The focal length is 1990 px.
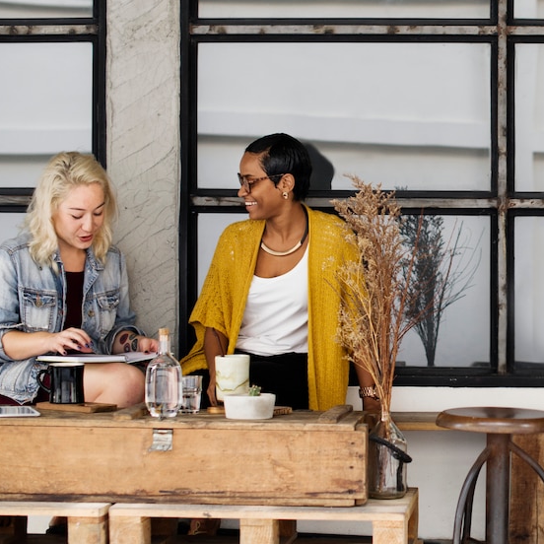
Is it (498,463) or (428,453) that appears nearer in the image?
(498,463)

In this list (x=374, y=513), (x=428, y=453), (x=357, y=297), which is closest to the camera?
(x=374, y=513)

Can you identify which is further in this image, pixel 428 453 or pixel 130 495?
pixel 428 453

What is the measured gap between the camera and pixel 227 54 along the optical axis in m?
8.55

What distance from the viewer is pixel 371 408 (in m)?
7.36

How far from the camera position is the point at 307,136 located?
8.50 metres

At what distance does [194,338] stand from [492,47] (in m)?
1.76

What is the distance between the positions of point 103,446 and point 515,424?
4.18 feet

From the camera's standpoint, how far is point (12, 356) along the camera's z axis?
22.6ft

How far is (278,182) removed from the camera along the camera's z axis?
767cm

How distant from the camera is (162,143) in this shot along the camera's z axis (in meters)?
8.35

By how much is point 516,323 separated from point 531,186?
58 centimetres

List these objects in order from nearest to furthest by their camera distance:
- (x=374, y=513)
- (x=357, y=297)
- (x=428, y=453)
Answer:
1. (x=374, y=513)
2. (x=357, y=297)
3. (x=428, y=453)

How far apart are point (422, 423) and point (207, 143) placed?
163 cm

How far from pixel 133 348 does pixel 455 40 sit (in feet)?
6.72

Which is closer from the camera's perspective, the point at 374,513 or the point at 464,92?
the point at 374,513

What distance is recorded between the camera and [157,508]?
18.8ft

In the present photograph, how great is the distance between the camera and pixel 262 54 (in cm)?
855

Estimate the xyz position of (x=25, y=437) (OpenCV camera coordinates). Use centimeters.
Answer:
(-74, 49, 593)

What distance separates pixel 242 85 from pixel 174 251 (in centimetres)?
80

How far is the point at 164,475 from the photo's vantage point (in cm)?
585

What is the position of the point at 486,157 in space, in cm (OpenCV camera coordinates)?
(91, -49, 845)

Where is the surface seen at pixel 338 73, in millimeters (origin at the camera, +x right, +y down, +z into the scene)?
(284, -847, 8493)
